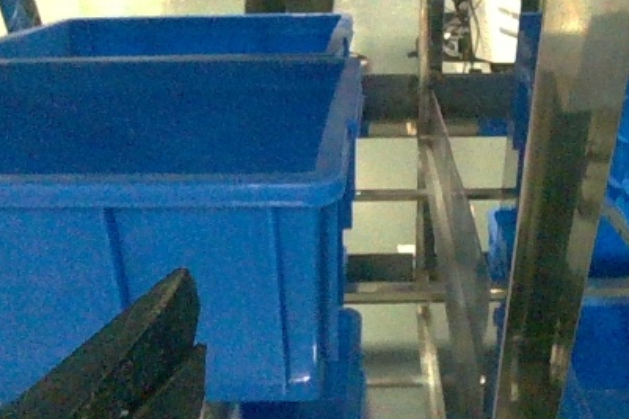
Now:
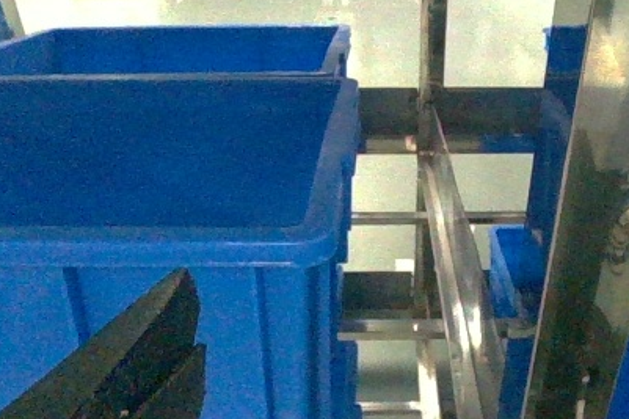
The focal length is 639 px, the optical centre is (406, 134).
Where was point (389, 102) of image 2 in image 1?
[391, 89]
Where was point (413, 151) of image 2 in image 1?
[413, 135]
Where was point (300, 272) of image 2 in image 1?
[312, 212]
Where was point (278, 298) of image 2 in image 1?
[291, 240]
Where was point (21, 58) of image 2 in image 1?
[40, 45]
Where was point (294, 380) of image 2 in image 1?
[305, 316]
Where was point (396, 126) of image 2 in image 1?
[397, 111]
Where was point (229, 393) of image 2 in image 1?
[248, 327]
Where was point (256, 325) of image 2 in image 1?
[272, 263]
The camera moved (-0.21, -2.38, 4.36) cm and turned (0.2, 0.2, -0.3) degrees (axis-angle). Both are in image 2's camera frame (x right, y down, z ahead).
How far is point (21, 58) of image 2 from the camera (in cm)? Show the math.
Match in image 1: (40, 45)
Lens distortion: small
Corrected for the turn = (40, 45) rotated by (-0.2, -0.2, 0.3) degrees = (38, 45)
Parallax in x = 38 - 21 = 17 px
Pixels from centre = 38 - 406 = -368 px
Depth = (focal length * move right - pixels from centre * move ahead) / parallax = (639 * (-0.21) - (-368) * 4.36) / 17 = (-134.19 - (-1604.48)) / 17 = 1470.29 / 17 = 86.5 cm
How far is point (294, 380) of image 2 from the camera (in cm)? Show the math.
Match in image 1: (305, 316)
Lens distortion: small
Corrected for the turn = (305, 316) rotated by (-0.2, -0.2, 0.3) degrees = (302, 318)
Parallax in y = 318 - 380 = -62 px
Pixels from centre = 318 - 134 = 184 px
Depth = (focal length * move down - pixels from centre * move ahead) / parallax = (639 * (-2.38) - 184 * 4.36) / (-62) = (-1520.82 - 802.24) / (-62) = -2323.06 / (-62) = 37.5 cm
